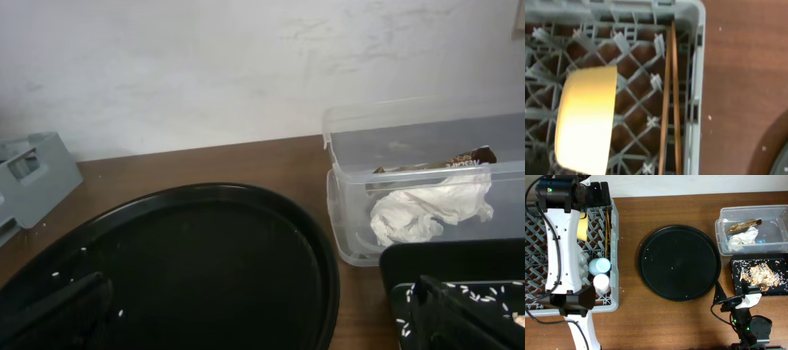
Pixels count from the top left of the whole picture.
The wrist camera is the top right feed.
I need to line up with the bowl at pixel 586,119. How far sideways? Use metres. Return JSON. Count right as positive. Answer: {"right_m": -0.085}
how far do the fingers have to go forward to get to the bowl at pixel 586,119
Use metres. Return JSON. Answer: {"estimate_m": 0.124}
